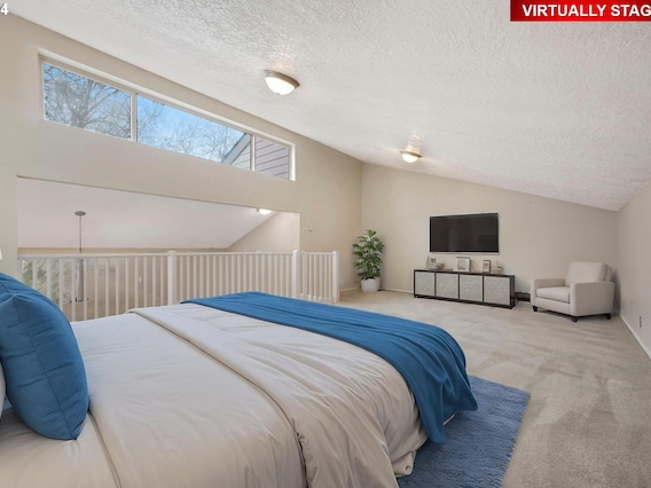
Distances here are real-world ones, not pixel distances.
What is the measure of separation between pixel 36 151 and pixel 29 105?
46cm

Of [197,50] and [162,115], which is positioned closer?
[197,50]

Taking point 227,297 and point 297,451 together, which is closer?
point 297,451

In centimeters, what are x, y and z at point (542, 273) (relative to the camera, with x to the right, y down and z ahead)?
(374, 51, 559)

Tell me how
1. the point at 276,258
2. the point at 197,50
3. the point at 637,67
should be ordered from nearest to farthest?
1. the point at 637,67
2. the point at 197,50
3. the point at 276,258

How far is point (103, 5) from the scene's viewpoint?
264 centimetres

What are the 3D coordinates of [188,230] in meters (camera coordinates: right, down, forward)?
(-2.56, -0.24, 6.00)

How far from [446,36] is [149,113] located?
13.0 ft

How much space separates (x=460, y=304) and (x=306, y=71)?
4606mm

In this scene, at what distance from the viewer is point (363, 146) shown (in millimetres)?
5185

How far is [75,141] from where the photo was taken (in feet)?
11.9

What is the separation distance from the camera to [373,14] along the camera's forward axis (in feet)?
5.86

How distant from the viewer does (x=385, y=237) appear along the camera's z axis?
7.40 meters

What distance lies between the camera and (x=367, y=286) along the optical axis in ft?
23.3

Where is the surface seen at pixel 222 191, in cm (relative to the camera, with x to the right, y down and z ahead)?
(-158, -80, 495)

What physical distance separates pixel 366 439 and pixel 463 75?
2171 mm

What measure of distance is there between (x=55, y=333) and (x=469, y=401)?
2003 millimetres

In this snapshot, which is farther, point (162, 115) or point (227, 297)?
point (162, 115)

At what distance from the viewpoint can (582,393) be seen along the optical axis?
7.48ft

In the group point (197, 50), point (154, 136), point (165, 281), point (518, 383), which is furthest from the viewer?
point (165, 281)

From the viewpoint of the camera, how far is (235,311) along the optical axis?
87.3 inches

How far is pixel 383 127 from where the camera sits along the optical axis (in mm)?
3815

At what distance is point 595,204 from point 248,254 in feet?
16.8
